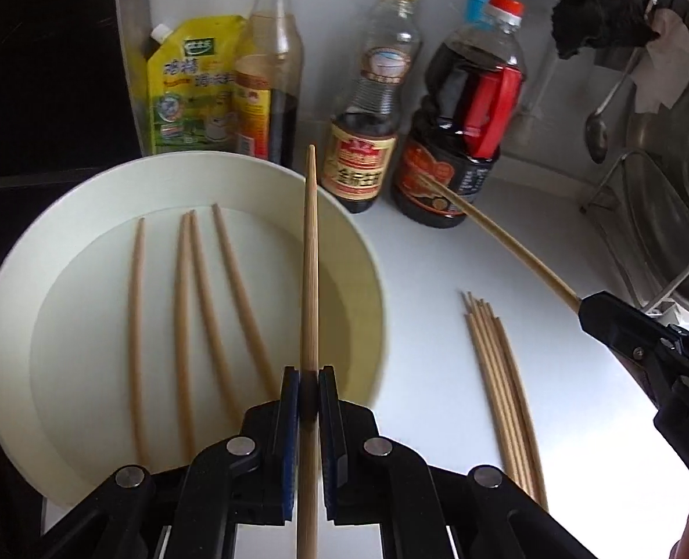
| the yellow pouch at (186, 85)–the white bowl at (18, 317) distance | 30.4 cm |
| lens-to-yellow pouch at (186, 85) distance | 33.6 cm |
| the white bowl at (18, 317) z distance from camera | 18.8 cm |
